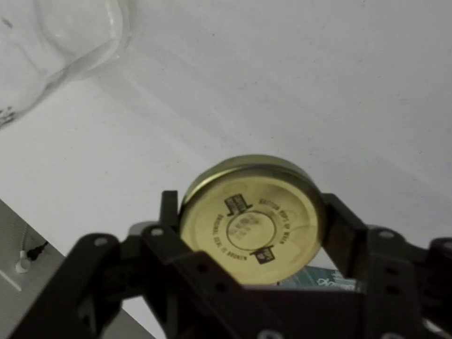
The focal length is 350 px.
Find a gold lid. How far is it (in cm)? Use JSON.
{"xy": [253, 235], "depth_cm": 14.8}
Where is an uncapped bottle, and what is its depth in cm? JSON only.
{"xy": [22, 61], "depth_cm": 29.4}
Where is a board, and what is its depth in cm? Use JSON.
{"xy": [310, 103], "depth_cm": 25.9}
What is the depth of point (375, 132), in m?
0.258
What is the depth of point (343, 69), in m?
0.242
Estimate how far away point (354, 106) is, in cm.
25.3
